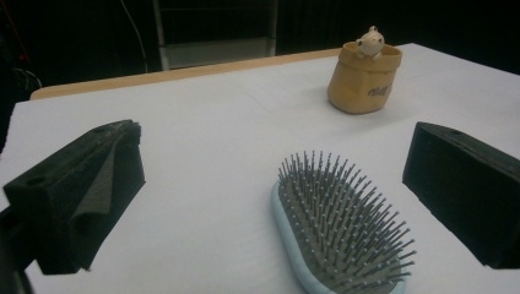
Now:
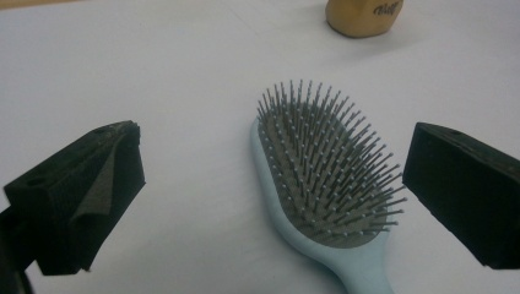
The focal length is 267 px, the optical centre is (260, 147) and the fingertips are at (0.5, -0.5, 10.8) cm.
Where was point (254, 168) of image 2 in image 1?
[276, 227]
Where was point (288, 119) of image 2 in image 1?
[306, 183]
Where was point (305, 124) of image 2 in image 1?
[321, 187]
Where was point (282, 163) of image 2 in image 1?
[302, 222]
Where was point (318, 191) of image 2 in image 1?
[336, 246]
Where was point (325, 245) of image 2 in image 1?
out of view
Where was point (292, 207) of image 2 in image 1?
[314, 261]
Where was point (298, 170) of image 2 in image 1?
[318, 227]
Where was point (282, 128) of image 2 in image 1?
[300, 191]
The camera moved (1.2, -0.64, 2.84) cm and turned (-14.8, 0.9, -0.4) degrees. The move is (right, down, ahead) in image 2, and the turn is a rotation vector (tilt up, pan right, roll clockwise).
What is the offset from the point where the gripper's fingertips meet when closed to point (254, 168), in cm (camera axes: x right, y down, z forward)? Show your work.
Same point in image 1: (276, 227)
Lens distortion: small
Without the rotation = (276, 227) rotated by (14.8, -0.9, 0.4) degrees = (271, 156)
Shift in x = 271 - 254 = 17 px
Pixels from centre = 271 - 260 = 11 px
Depth = (focal length * move right - pixels from centre * move ahead) / shift = (267 * 1.2 - 11 * 2.84) / 17 = (320.4 - 31.24) / 17 = 289.16 / 17 = 17.0 cm
Right of the camera = (x - centre x) * depth / focal length = (254 - 260) * 17.0 / 267 = -0.4 cm
Down from the camera = (y - centre y) * depth / focal length = (168 - 147) * 17.0 / 267 = 1.3 cm
Offset = (right, down, depth) - fingertips = (-0.4, 1.3, 17.0) - (0.5, -0.5, 10.8) = (-0.9, 1.8, 6.2) cm
Between the fingers? no
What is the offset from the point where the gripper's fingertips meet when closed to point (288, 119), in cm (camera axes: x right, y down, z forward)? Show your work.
Same point in image 1: (306, 183)
Lens distortion: small, but there's too little parallax to triangulate reliably
Depth: about 17.3 cm
Right of the camera = (x - centre x) * depth / focal length = (288 - 260) * 17.3 / 267 = 1.8 cm
Down from the camera = (y - centre y) * depth / focal length = (119 - 147) * 17.3 / 267 = -1.8 cm
Offset = (right, down, depth) - fingertips = (1.8, -1.8, 17.3) - (0.5, -0.5, 10.8) = (1.3, -1.3, 6.5) cm
Between the fingers? no
